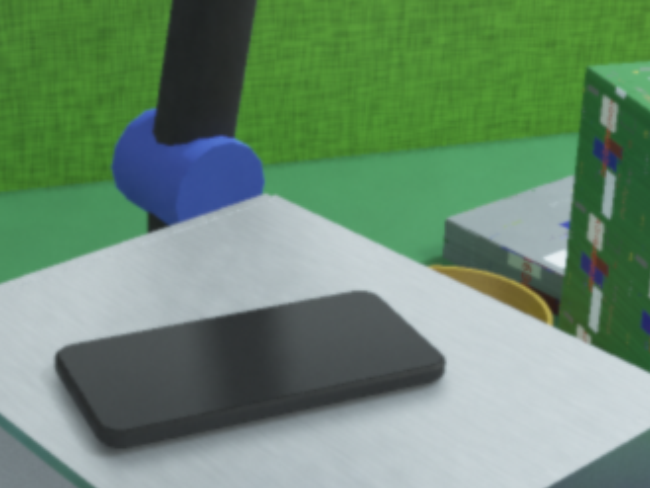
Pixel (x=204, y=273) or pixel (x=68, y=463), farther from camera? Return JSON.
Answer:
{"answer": "pixel (x=204, y=273)"}
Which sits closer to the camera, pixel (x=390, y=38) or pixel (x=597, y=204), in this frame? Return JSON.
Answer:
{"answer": "pixel (x=597, y=204)"}
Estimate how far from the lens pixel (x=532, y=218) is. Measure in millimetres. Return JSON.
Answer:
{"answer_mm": 1158}
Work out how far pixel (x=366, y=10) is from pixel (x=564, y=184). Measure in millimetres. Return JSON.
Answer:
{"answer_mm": 221}
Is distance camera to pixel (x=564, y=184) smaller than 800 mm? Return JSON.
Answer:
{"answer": false}
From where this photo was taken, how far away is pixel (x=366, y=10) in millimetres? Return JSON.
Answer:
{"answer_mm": 1283}
